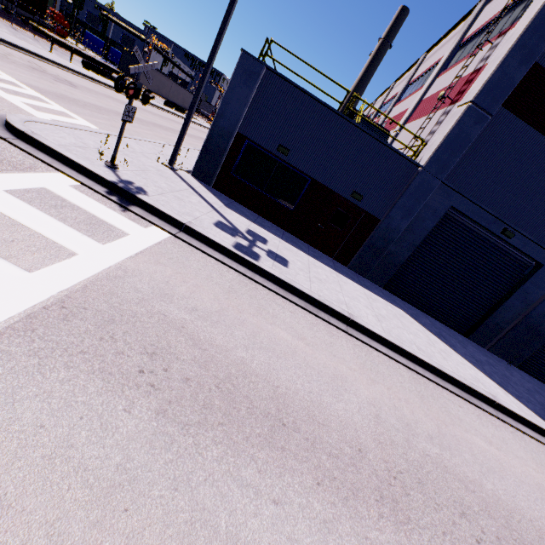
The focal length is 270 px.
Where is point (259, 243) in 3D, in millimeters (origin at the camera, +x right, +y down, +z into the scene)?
(-419, -905, 8641)

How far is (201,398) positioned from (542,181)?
14351 millimetres

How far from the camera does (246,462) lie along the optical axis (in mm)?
2965

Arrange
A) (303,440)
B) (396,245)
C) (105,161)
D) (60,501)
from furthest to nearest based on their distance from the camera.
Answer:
1. (396,245)
2. (105,161)
3. (303,440)
4. (60,501)

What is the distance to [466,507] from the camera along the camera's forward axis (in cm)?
412

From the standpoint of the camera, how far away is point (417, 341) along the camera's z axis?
28.7 feet

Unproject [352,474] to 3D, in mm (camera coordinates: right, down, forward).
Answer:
(1048, 2634, 3549)

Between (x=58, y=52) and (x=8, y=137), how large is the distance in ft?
107

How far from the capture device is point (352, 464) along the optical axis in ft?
12.1

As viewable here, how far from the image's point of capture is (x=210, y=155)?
36.9 ft

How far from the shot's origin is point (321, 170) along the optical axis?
1121 centimetres

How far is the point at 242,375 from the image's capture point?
3998 millimetres

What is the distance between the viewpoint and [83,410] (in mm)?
2576

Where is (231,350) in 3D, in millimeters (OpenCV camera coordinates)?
(-654, 1233, 4312)

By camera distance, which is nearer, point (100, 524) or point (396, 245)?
point (100, 524)

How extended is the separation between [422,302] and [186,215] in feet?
38.0

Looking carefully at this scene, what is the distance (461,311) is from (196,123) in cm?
4610

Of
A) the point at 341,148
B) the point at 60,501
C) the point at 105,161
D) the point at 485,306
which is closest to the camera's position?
the point at 60,501

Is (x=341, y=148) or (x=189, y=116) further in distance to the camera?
(x=341, y=148)

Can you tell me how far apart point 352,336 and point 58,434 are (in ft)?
20.2

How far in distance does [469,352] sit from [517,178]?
707 cm

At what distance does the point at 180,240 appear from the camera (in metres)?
6.61
